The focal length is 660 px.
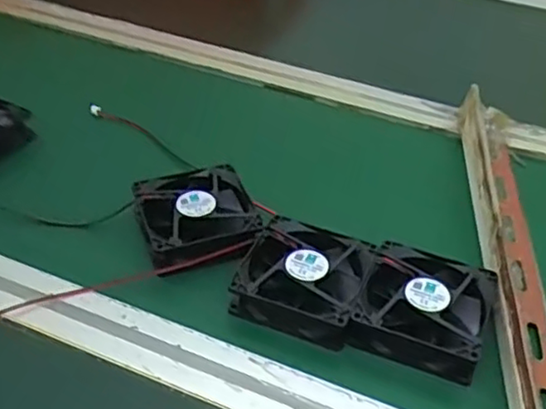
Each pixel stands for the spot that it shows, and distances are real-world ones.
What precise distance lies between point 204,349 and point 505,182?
293 millimetres

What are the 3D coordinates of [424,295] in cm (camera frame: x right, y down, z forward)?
(9.6, 5.8, 42.0)

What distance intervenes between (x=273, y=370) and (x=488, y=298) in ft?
0.488

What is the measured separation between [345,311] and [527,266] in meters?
0.154

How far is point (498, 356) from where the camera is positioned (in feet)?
1.368

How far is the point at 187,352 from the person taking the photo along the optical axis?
40.7 centimetres

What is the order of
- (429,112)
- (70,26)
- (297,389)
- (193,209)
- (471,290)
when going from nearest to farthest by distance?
(297,389) → (471,290) → (193,209) → (429,112) → (70,26)

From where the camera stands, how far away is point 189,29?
798 millimetres

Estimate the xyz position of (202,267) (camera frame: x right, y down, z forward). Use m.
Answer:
(-0.048, 0.044, 0.459)

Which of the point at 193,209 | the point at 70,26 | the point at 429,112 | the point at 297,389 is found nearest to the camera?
the point at 297,389

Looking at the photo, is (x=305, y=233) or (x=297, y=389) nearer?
(x=297, y=389)

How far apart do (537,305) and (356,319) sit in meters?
0.132

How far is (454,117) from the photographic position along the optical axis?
61.9 cm

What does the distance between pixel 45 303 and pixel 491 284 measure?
0.955 feet

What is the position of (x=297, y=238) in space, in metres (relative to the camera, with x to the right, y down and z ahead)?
(0.017, 0.023, 0.459)

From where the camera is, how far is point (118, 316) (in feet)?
1.390

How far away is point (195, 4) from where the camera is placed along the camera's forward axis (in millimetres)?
795

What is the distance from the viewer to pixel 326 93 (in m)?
0.642

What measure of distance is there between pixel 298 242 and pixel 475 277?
0.120 meters

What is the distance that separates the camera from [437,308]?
415 millimetres

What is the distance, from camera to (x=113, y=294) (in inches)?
17.47

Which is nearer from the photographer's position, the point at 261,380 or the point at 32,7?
the point at 261,380

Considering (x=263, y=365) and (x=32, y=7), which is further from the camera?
(x=32, y=7)
